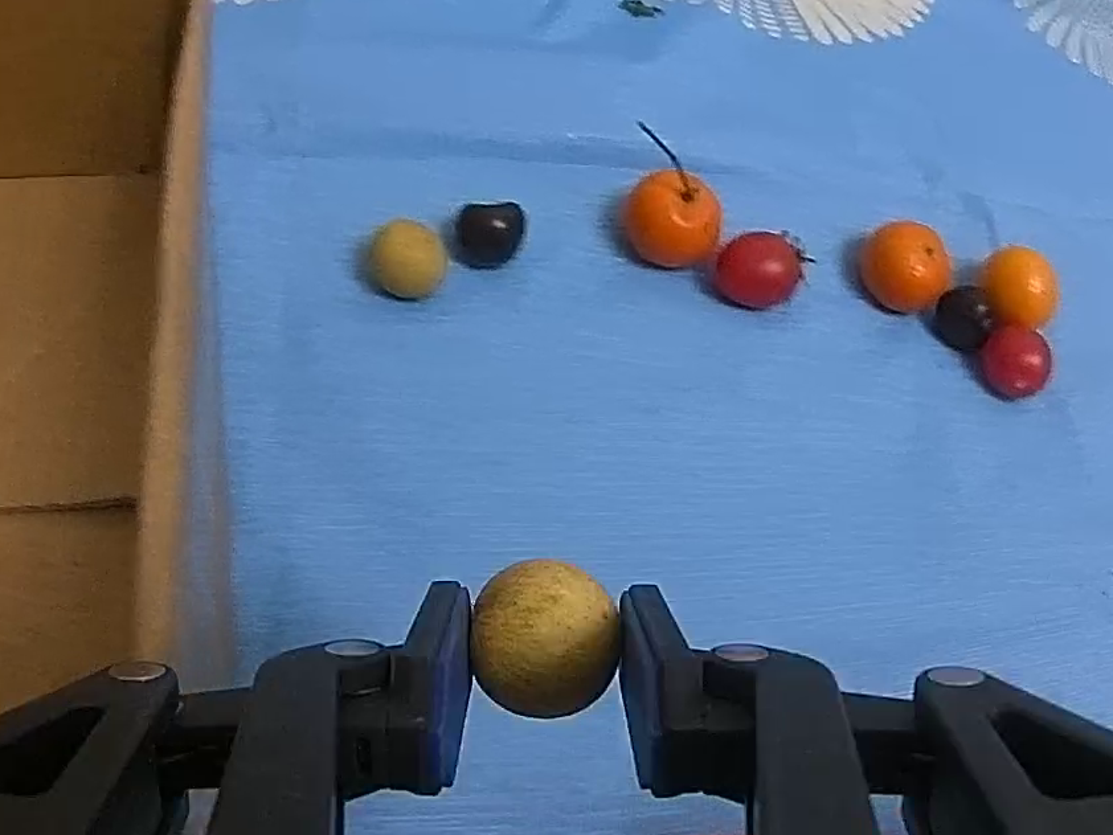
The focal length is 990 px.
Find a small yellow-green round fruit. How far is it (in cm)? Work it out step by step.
Position in the image: (543, 615)
Endpoints: (545, 560), (545, 717)
Span in the image = 717 - 560 = 157 px
Real span: about 2.2 cm
Distance from the camera = focal length * real span / span in the image = 990 * 2.2 / 157 = 13.9 cm
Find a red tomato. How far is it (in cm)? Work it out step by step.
Position in the image: (756, 269)
Endpoints: (713, 270), (801, 270)
Span in the image = 801 - 713 = 88 px
Real span: about 3.4 cm
Distance from the camera = focal length * real span / span in the image = 990 * 3.4 / 88 = 38.2 cm
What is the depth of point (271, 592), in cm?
28.2
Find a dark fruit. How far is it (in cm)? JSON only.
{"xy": [491, 226], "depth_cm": 35.2}
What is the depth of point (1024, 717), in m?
0.09
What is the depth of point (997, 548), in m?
0.34
